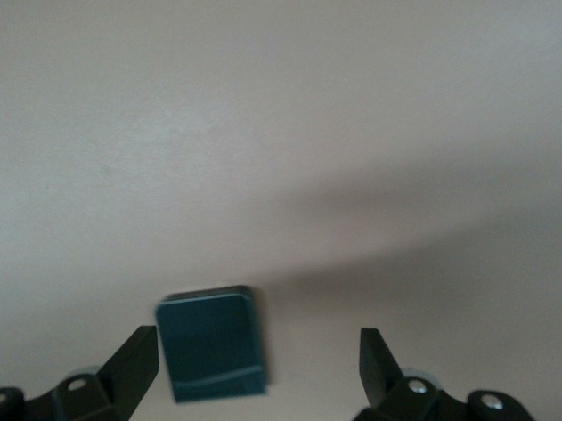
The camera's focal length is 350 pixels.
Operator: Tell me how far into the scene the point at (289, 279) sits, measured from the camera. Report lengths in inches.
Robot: 10.1 inches.
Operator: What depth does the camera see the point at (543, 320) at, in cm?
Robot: 25.0 centimeters.
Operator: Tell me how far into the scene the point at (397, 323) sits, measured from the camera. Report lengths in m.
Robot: 0.256 meters.
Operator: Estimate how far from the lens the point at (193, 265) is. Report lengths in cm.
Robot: 26.0 centimeters.
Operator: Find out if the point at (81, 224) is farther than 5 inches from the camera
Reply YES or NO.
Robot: YES.
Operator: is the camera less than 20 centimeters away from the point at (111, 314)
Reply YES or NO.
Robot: NO.
